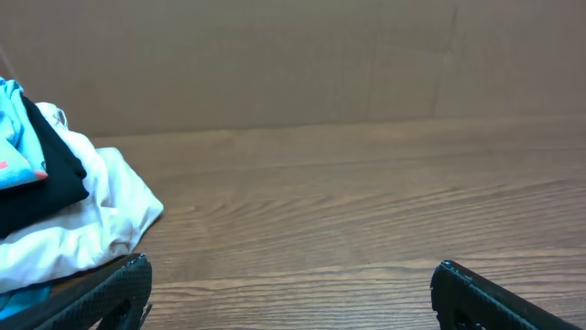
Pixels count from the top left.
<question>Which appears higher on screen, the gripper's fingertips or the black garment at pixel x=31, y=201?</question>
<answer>the black garment at pixel x=31, y=201</answer>
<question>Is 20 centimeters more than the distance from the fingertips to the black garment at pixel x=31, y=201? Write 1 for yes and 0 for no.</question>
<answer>0</answer>
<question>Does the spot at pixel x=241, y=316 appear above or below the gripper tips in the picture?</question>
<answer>below</answer>
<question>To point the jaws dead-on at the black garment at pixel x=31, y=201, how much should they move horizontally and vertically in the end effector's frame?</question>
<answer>left: 22.6 centimeters, down: 6.7 centimeters</answer>
